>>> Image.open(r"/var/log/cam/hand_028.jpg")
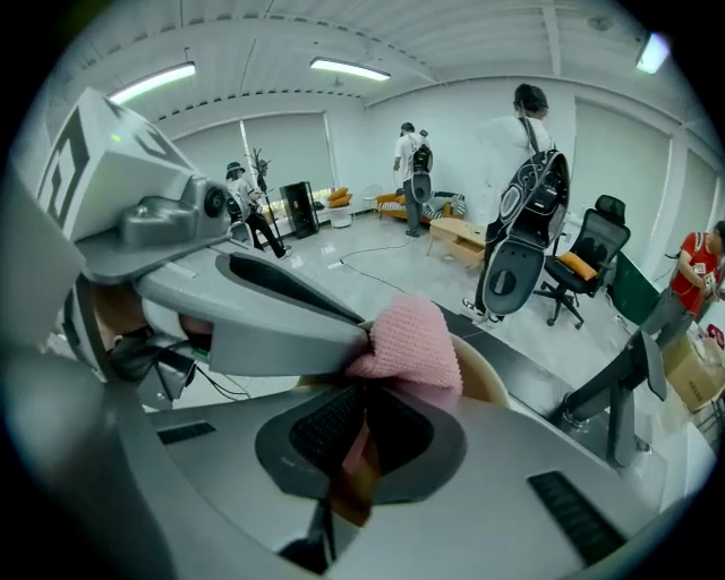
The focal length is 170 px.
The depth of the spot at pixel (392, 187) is 12.4 feet.
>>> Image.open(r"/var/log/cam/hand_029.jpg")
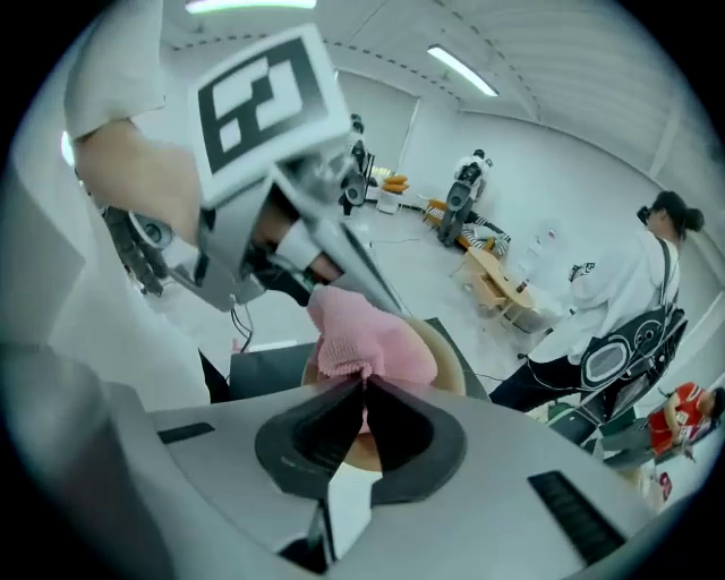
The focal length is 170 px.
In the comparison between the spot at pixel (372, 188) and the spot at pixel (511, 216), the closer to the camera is the spot at pixel (511, 216).
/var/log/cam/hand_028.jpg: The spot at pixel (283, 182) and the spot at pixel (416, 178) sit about 8.1 feet from each other.
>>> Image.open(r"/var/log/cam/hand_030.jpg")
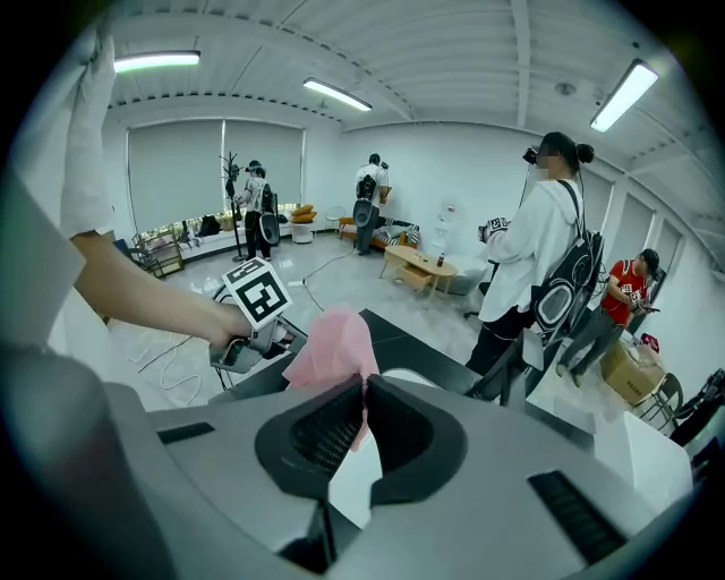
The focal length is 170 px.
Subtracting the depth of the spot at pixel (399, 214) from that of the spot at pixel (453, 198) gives -2.3 feet.
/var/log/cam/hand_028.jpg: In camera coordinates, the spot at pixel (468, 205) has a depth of 8.2 feet.
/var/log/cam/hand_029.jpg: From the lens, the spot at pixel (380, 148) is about 9.4 feet away.
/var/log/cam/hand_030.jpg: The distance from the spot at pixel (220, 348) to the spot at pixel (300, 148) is 13.9 feet.
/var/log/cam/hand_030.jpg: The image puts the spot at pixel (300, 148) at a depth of 9.4 feet.
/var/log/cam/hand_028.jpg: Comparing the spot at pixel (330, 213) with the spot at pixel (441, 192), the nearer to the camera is the spot at pixel (441, 192).
